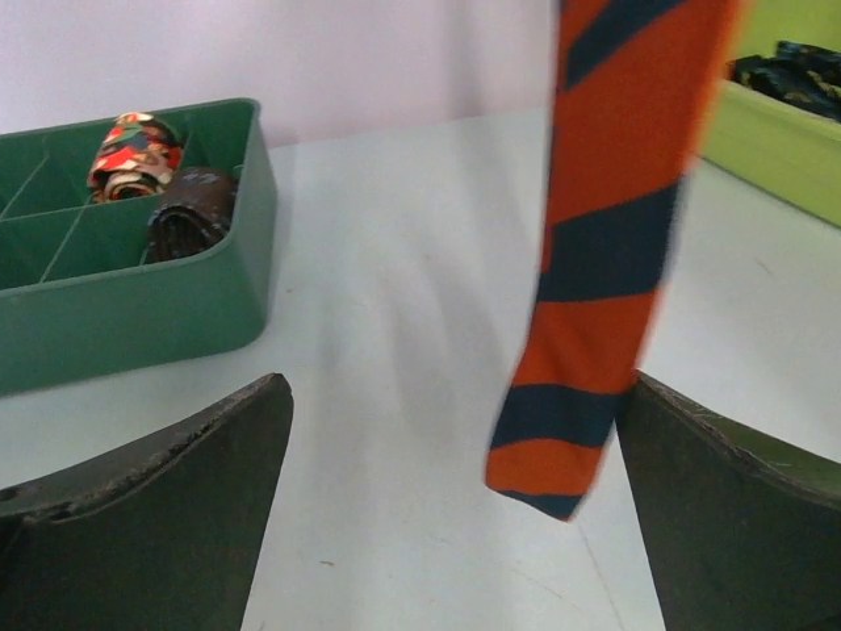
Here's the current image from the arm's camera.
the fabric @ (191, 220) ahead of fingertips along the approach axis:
17.6 cm
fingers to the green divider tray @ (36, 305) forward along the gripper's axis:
12.2 cm
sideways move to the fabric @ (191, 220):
left: 15.4 cm
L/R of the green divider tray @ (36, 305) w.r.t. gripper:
left
